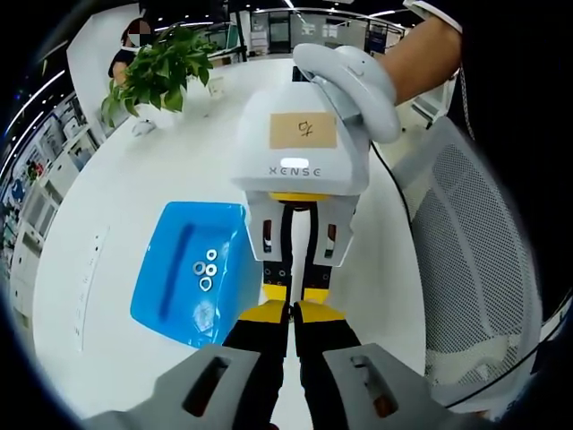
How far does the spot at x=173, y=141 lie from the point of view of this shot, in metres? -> Approximately 0.420 m
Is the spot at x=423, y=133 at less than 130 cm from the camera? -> Nope
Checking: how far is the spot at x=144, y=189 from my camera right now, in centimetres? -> Approximately 32.0 cm
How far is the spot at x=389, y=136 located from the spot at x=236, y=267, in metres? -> Approximately 0.206 m
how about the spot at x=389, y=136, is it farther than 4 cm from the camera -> Yep
